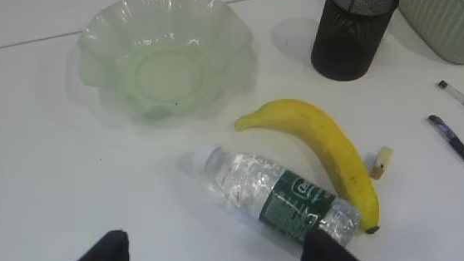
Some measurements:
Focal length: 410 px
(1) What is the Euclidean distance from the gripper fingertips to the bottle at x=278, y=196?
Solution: 0.280 m
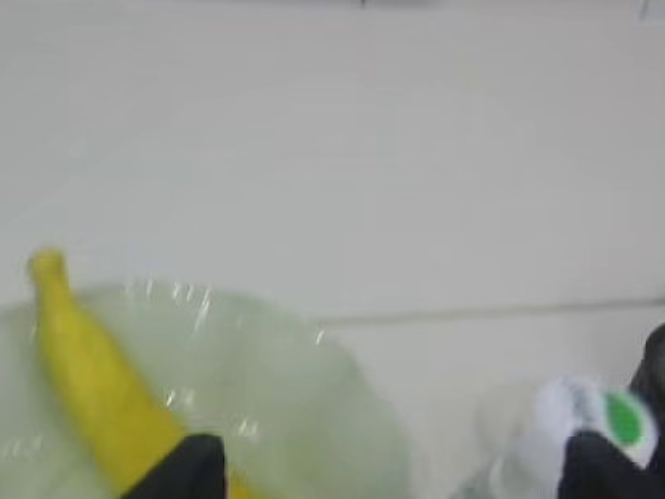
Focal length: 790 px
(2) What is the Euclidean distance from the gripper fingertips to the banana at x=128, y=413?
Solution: 0.269 m
